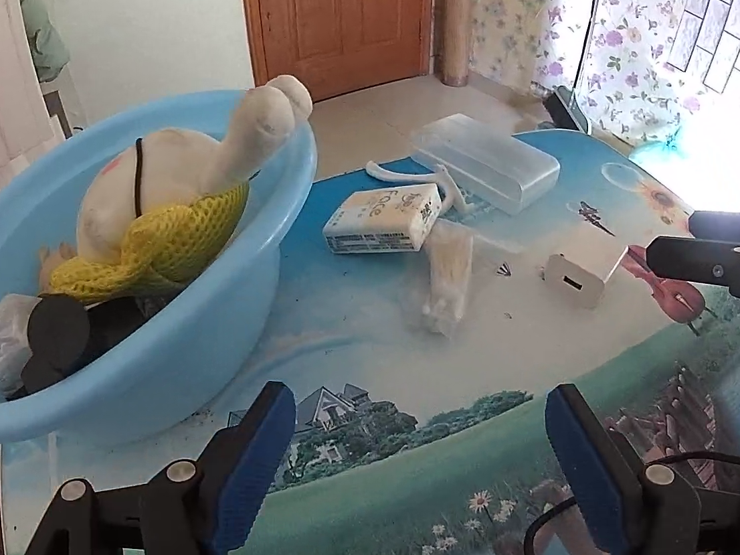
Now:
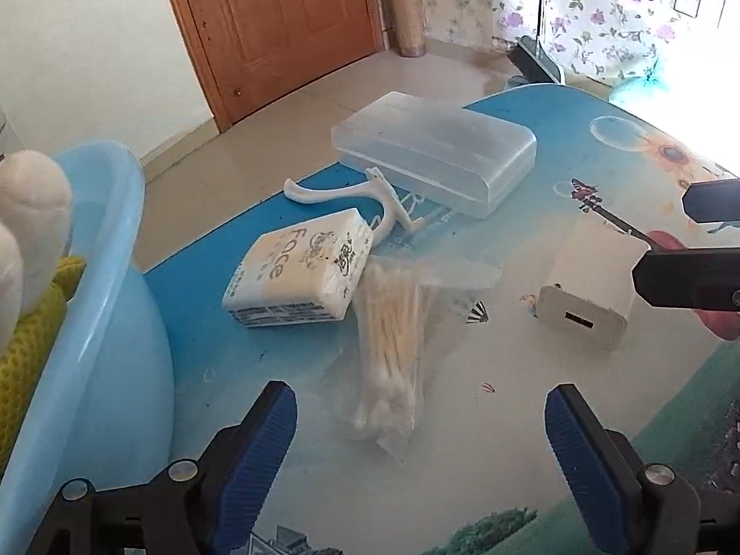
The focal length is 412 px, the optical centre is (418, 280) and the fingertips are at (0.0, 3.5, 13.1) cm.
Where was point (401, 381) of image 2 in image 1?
[455, 290]
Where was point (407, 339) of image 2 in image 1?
[461, 267]
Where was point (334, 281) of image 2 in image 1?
[419, 224]
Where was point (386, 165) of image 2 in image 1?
[449, 164]
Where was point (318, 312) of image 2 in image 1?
[404, 241]
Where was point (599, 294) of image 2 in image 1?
[590, 267]
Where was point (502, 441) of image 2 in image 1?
[513, 348]
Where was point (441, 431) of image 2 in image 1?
[473, 335]
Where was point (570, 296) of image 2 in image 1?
[569, 263]
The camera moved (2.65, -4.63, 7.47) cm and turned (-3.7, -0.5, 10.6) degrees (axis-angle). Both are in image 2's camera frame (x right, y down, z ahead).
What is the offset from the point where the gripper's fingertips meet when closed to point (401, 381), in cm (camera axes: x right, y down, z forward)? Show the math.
Match in image 1: (455, 290)
Lens distortion: small
Corrected for the turn = (455, 290) rotated by (3.7, 0.5, -10.6) degrees = (457, 256)
Shift in y = 256 - 381 = -125 px
Pixels from centre = 256 - 280 = -24 px
Depth = (focal length * move down - pixels from centre * move ahead) / shift = (412 * (-4.63) - (-24) * 7.47) / (-125) = (-1907.56 - (-179.28)) / (-125) = -1728.28 / (-125) = 13.8 cm
Right of the camera = (x - centre x) * depth / focal length = (401 - 418) * 13.8 / 412 = -0.6 cm
Down from the camera = (y - centre y) * depth / focal length = (381 - 280) * 13.8 / 412 = 3.4 cm
From the fingertips = (right, down, depth) - fingertips = (-0.6, 3.4, 13.8) - (0.0, 3.5, 13.1) = (-0.6, -0.1, 0.7) cm
Would closing now pinch that exact spot? maybe
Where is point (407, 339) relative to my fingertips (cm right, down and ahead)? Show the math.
Match in image 1: (461, 267)
Lens distortion: small
Corrected for the turn = (461, 267) rotated by (3.7, 0.5, -10.6) degrees = (459, 232)
Shift in y = 232 - 339 = -107 px
Pixels from centre = 232 - 280 = -48 px
Depth = (focal length * move down - pixels from centre * move ahead) / shift = (412 * (-4.63) - (-48) * 7.47) / (-107) = (-1907.56 - (-358.56)) / (-107) = -1549 / (-107) = 14.5 cm
Right of the camera = (x - centre x) * depth / focal length = (407 - 418) * 14.5 / 412 = -0.4 cm
Down from the camera = (y - centre y) * depth / focal length = (339 - 280) * 14.5 / 412 = 2.1 cm
From the fingertips = (right, down, depth) - fingertips = (-0.4, 2.1, 14.5) - (0.0, 3.5, 13.1) = (-0.4, -1.4, 1.4) cm
Would closing now pinch that exact spot? no
